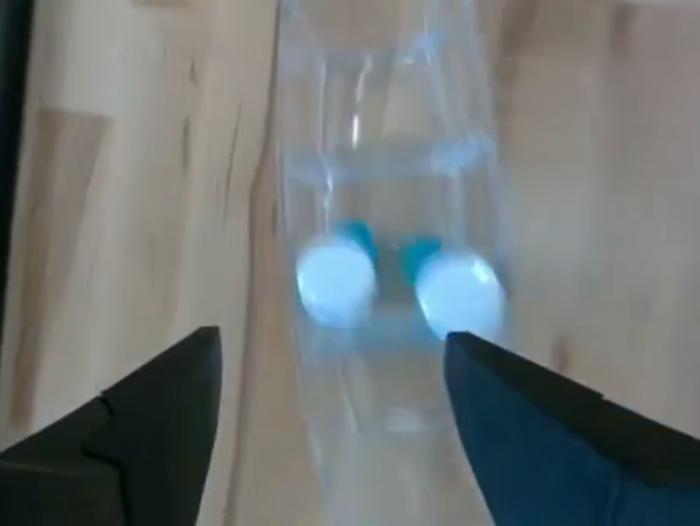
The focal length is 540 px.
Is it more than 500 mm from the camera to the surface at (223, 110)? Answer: No.
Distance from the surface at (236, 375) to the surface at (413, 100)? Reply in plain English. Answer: Close to 174 mm.
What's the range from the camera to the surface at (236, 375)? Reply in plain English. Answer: Close to 293 mm.
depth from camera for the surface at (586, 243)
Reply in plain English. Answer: 275 mm or so.
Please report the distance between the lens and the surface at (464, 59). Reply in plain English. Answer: Close to 277 mm.
